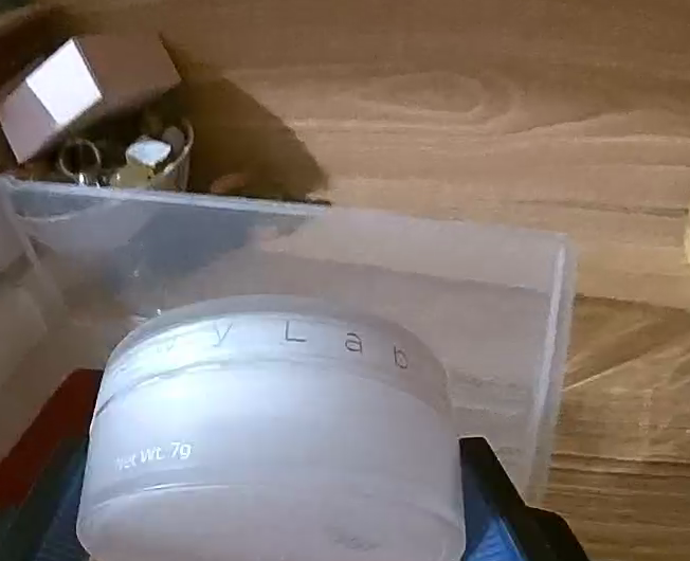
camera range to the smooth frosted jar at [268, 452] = 0.086 m
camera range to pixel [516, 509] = 0.093 m
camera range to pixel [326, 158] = 0.354 m
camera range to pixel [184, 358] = 0.097 m
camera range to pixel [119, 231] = 0.265 m
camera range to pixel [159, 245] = 0.263 m
